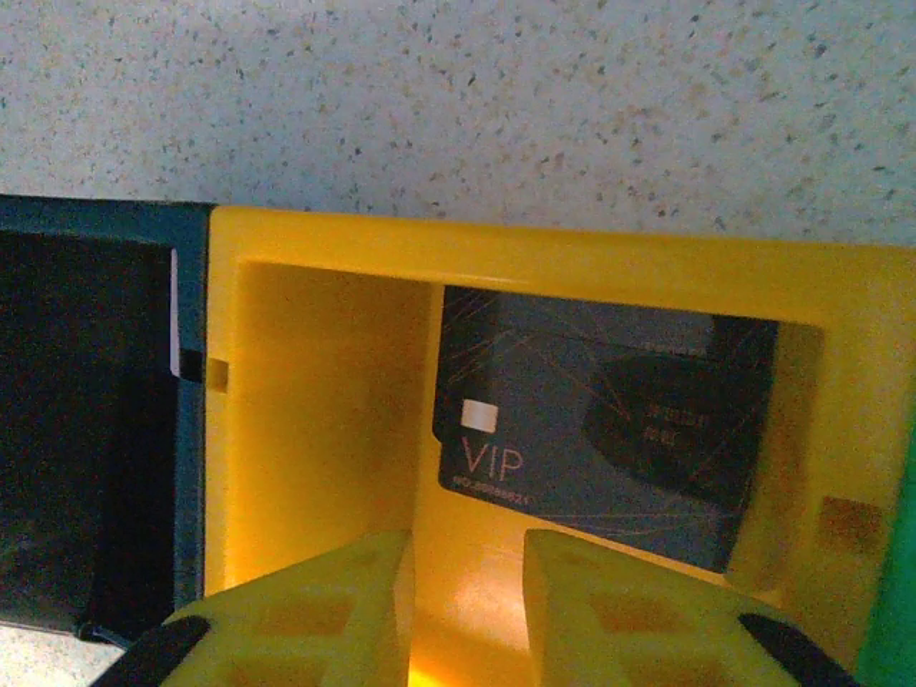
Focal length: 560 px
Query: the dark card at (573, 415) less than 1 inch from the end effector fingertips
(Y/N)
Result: N
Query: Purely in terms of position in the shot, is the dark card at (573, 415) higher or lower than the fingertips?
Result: higher
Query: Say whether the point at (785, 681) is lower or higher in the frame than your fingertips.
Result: lower
